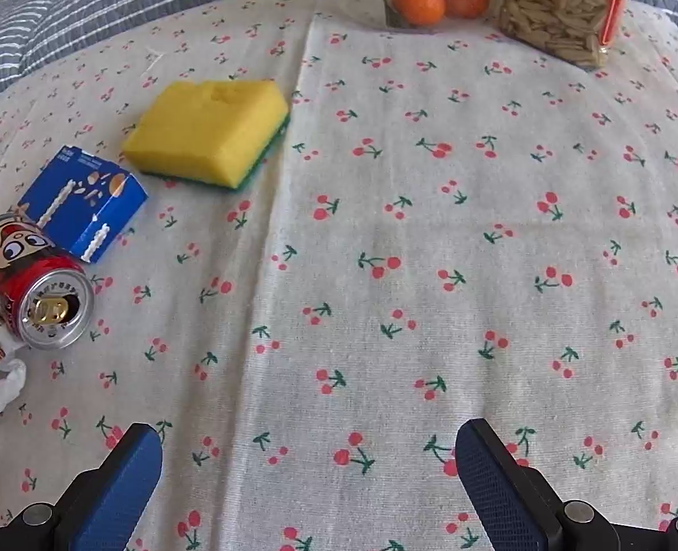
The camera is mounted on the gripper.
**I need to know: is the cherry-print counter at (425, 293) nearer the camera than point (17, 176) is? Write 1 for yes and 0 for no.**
1

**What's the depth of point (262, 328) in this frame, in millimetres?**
175 mm.

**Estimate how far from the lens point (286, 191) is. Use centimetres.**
20.6 cm.

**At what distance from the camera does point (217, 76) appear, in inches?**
10.8 in.

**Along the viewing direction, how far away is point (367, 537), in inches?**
5.2 in.

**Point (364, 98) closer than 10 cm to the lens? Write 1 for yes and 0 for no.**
0

